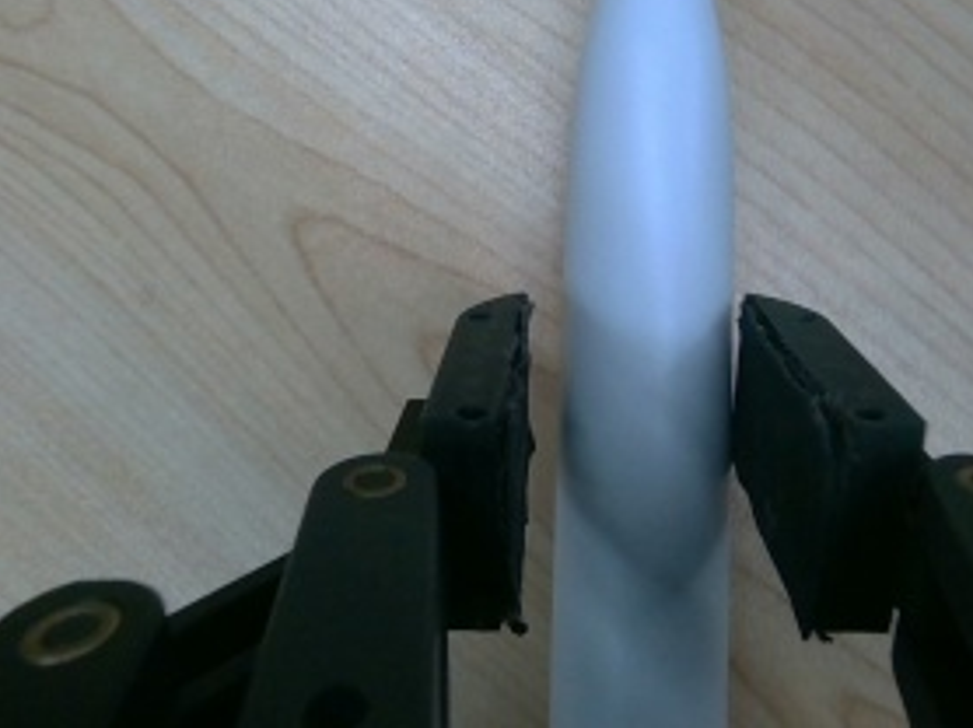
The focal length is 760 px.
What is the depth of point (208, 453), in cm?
12.2
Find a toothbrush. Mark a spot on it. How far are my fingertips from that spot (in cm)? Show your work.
Where the fingertips would meet: at (629, 351), depth: about 11.2 cm
Toothbrush: at (638, 635), depth: about 8.8 cm
Ahead = object depth - fingertip depth = 8.8 - 11.2 = -2.4 cm
Right of the fingertips: about -0.1 cm
Down from the fingertips: about 3.1 cm
Total distance = sqrt(ahead^2 + right^2 + down^2) = sqrt((-2.4)^2 + (-0.1)^2 + 3.1^2) = 3.9 cm
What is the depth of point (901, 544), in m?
0.072
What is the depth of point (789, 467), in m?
0.079
